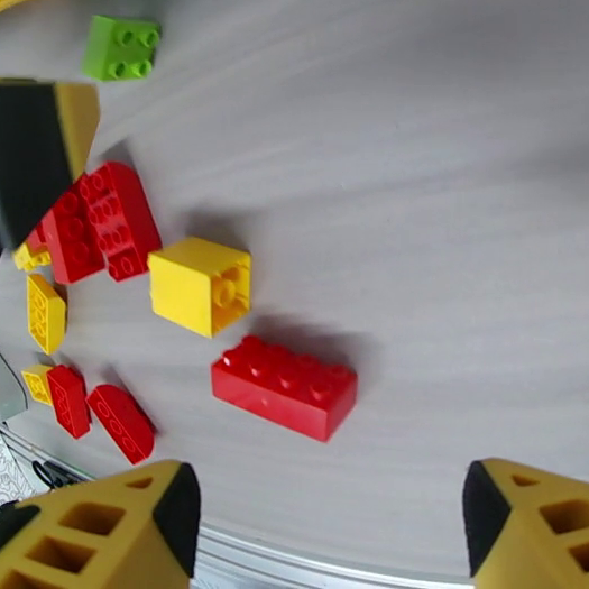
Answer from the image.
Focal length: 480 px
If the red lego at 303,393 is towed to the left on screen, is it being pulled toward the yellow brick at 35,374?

yes

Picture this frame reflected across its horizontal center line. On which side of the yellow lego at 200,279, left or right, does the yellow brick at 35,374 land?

left

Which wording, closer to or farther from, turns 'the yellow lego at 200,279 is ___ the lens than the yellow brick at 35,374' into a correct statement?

closer to

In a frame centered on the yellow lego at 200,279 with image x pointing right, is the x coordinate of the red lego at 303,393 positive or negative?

positive

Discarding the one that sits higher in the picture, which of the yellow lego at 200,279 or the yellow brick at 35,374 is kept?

the yellow brick

